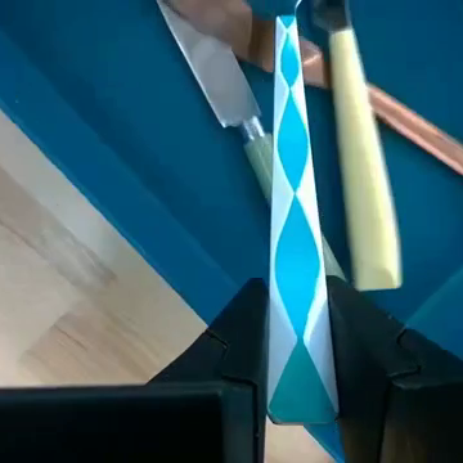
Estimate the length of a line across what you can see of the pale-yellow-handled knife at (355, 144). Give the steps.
True size ≈ 1.8 cm
Edge pixels: (338, 147), (379, 141)
Size in the image = √((379 − 338)² + (147 − 141)²) = 41 px
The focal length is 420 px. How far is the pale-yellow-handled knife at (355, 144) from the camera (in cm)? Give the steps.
Depth = focal length × true size ÷ size in the image = 420 × 1.8 ÷ 41 = 18.4 cm
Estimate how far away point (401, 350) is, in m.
0.069
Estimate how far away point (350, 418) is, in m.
0.079
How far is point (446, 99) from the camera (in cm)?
19.8
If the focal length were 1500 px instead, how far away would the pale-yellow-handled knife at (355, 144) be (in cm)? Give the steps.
Depth = focal length × true size ÷ size in the image = 1500 × 1.8 ÷ 41 = 65.9 cm
